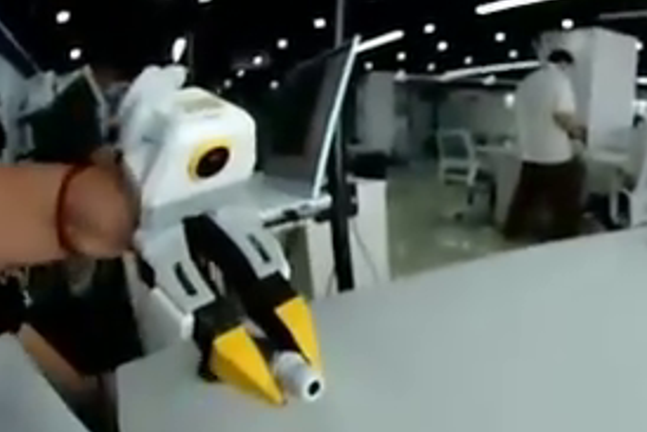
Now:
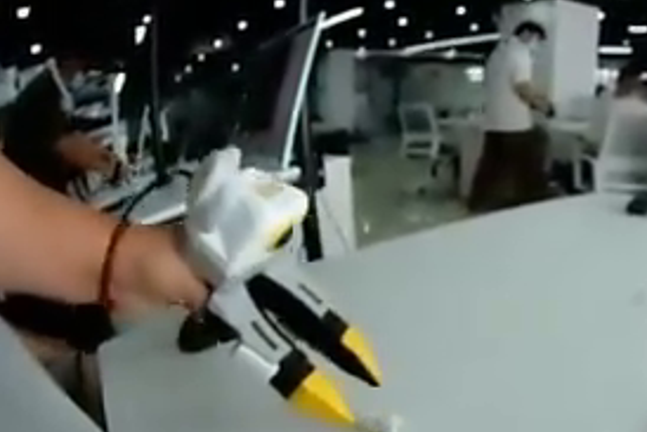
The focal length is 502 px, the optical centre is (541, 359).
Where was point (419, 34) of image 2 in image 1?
[458, 59]
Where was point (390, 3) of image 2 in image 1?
[430, 27]
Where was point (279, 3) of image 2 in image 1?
[319, 23]
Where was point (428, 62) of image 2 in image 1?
[467, 88]
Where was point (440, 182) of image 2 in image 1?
[476, 209]
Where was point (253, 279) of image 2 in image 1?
moved
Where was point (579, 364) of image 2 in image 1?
[615, 414]
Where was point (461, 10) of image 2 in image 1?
[501, 37]
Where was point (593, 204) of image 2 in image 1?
[631, 240]
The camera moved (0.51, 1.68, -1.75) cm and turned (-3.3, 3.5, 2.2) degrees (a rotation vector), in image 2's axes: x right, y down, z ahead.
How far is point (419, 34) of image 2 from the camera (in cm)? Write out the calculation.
Same point in image 1: (458, 59)
Lens distortion: too large to triangulate
Depth ≈ 466.9 cm
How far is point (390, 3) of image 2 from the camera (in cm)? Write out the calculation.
Same point in image 1: (430, 27)
Lens distortion: too large to triangulate
Depth ≈ 440.9 cm
